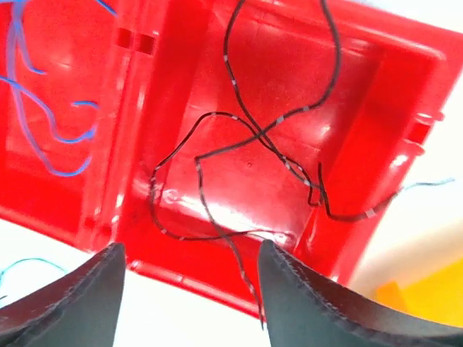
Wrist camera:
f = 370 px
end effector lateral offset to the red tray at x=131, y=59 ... left 0.9 inches
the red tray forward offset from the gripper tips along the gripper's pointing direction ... 2.2 inches
